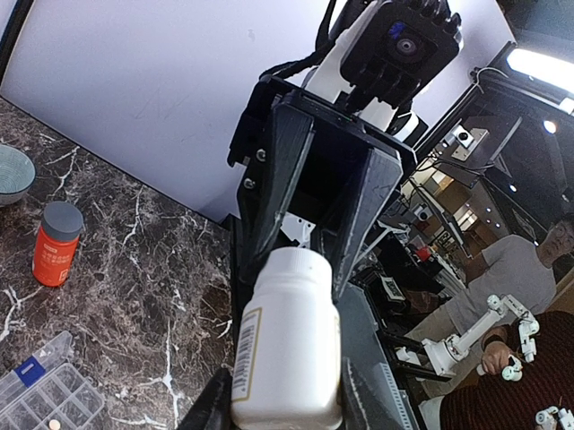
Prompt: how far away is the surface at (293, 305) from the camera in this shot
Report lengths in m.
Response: About 0.090 m from the camera.

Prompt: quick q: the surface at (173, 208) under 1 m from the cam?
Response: yes

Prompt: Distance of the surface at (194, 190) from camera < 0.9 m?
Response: yes

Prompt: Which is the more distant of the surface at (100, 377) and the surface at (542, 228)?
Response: It's the surface at (542, 228).

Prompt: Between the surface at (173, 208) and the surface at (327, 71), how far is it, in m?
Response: Approximately 0.566 m.

